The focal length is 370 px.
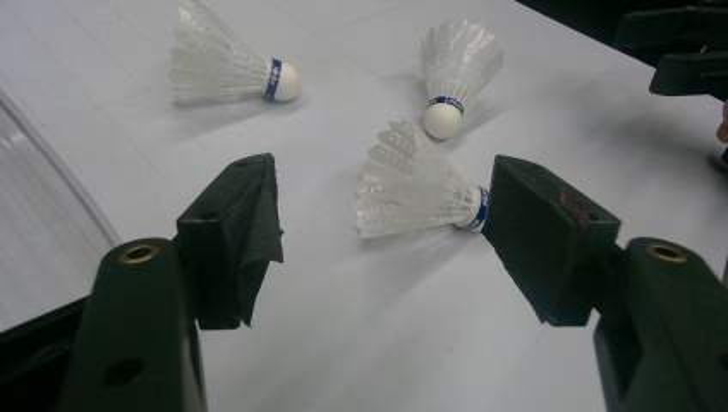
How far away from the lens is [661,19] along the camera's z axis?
0.878ft

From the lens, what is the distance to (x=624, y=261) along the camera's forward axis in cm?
7.4

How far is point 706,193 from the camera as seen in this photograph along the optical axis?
29.1 cm

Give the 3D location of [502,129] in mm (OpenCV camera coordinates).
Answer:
(109, -61, 295)

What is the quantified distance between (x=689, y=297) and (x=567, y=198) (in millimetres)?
30

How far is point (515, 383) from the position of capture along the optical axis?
0.172 m

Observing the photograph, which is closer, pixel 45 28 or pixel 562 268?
pixel 562 268

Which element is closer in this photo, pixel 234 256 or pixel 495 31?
pixel 234 256

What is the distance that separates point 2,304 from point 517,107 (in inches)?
13.78

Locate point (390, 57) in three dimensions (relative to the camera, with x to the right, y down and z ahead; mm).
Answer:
(23, -133, 332)

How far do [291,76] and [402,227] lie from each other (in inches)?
5.11

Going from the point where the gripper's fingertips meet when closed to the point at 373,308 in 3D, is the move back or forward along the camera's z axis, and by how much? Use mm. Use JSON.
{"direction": "forward", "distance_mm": 75}

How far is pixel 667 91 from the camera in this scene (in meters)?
0.226

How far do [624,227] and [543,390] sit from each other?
0.461 feet

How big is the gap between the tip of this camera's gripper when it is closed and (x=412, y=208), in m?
0.092

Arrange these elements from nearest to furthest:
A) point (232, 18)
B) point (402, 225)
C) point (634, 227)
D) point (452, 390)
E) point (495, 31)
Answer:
point (452, 390)
point (402, 225)
point (634, 227)
point (232, 18)
point (495, 31)

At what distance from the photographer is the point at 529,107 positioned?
0.324 metres

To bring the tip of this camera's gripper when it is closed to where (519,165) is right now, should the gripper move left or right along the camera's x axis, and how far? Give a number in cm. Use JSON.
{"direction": "right", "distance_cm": 3.7}

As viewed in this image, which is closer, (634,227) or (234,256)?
(234,256)

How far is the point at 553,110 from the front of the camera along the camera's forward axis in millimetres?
327

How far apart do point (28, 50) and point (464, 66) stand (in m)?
0.297

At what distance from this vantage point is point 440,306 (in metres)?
0.189

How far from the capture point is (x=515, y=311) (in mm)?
196

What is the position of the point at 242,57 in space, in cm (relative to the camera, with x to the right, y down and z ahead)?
(-7.6, -9.3, 23.2)

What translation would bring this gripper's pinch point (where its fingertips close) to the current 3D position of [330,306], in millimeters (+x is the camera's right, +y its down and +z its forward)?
(-21, 53, 71)

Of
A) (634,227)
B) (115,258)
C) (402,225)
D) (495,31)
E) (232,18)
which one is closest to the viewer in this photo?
(115,258)

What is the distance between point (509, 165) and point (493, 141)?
195 millimetres
